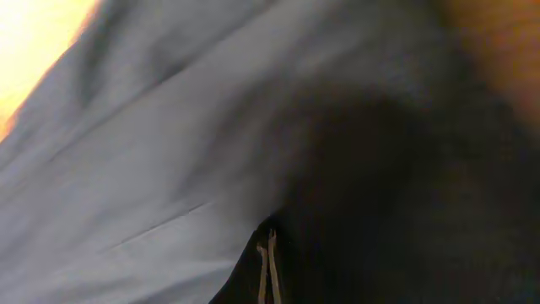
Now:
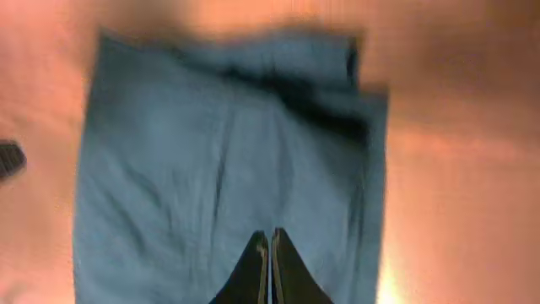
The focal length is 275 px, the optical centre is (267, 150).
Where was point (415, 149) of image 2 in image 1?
out of view
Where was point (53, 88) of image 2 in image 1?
out of view
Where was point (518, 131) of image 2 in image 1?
out of view
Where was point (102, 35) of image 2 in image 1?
out of view
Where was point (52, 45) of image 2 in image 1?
out of view
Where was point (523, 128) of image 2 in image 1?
out of view
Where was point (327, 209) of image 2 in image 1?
out of view
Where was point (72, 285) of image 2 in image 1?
out of view
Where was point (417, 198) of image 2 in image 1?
out of view
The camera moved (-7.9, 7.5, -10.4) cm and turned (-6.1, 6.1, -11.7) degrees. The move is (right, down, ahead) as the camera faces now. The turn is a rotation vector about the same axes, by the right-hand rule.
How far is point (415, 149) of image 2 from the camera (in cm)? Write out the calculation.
Same point in image 1: out of view, so can't triangulate
Depth ≈ 19.2 cm
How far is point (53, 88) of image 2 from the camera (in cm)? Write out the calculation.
Same point in image 1: out of view, so can't triangulate
Depth ≈ 30.1 cm
